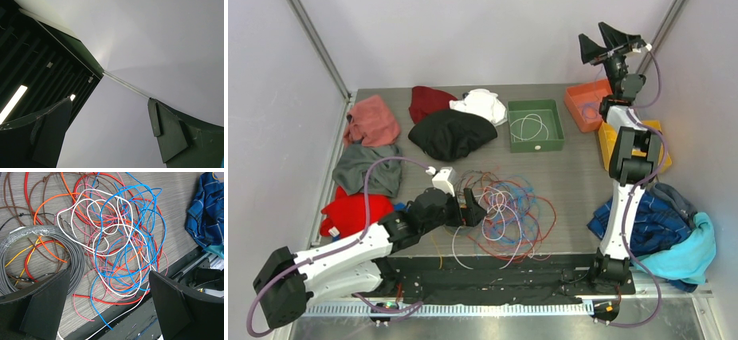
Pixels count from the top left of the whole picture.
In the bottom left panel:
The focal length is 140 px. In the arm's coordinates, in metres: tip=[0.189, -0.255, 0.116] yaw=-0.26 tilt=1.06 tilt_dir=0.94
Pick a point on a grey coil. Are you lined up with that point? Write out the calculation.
Grey coil: at (42, 242)
Going straight down, the gripper lands at: (80, 271)
Offset right in the picture ≈ -0.056 m
Offset up in the picture ≈ 0.042 m
Picture right, in the arm's axes = (cos(yaw), sin(yaw)) = (cos(-0.26), sin(-0.26)) = (0.966, -0.257)
Picture up, in the arm's axes = (-sin(yaw), cos(yaw)) = (0.257, 0.966)
Move = offset right · picture right + offset up · picture up = -0.056 · (0.966, -0.257) + 0.042 · (0.257, 0.966) = (-0.043, 0.055) m
New position = tip + move = (0.189, -0.255) + (-0.043, 0.055) = (0.146, -0.200) m
Length of the move = √((-0.043)² + 0.055²) = 0.070 m
Lined up (within 0.02 m)? 0.070 ≥ 0.02, so no
